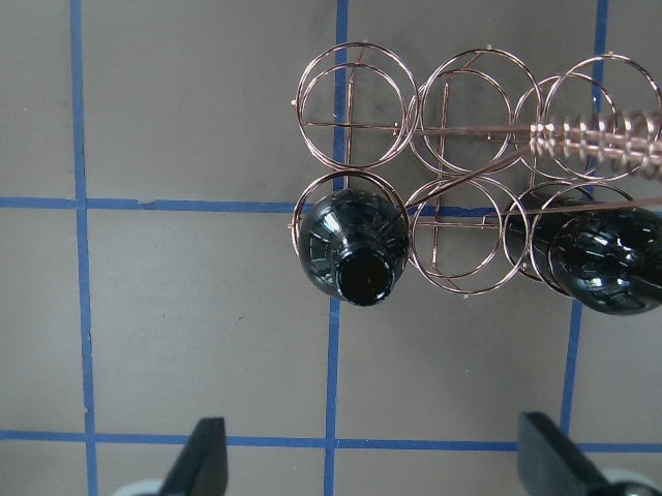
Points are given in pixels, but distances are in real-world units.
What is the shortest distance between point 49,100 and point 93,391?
0.285 metres

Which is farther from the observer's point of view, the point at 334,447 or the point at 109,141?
the point at 334,447

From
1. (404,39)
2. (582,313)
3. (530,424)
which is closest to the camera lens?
(530,424)

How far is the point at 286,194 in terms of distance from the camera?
1.489 feet

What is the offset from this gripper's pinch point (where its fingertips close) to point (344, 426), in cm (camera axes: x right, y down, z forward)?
(-0.3, 12.4, 32.5)

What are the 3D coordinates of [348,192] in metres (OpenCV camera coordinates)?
(0.007, -0.034, 0.311)

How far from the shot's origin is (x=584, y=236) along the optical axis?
30.1cm

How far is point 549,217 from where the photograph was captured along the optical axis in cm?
34.1

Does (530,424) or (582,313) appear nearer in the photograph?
(530,424)

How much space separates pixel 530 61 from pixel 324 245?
11.52 inches

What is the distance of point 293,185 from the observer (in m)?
0.453

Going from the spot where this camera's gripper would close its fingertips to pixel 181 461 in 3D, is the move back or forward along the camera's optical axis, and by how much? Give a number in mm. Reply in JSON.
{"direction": "back", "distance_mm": 42}

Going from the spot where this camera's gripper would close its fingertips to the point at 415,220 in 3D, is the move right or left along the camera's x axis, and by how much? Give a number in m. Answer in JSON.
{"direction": "right", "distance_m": 0.060}

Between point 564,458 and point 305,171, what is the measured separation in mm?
366

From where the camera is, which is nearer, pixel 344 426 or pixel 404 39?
pixel 404 39

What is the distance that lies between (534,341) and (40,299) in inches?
19.18

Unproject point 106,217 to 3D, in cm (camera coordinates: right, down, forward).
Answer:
(-22.1, -2.6, 45.6)

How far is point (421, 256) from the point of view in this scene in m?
0.460

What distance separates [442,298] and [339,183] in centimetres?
15.0

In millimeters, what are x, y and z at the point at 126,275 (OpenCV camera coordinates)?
(-204, 30, 464)

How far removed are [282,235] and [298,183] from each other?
0.169 ft

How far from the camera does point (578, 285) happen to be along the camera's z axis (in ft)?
0.986

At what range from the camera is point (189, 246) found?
0.461 metres

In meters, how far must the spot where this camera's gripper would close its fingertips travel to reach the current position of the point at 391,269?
0.068

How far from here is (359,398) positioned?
1.577ft

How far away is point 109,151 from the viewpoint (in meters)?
0.448

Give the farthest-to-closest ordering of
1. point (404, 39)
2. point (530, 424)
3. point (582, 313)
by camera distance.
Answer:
point (582, 313) → point (404, 39) → point (530, 424)
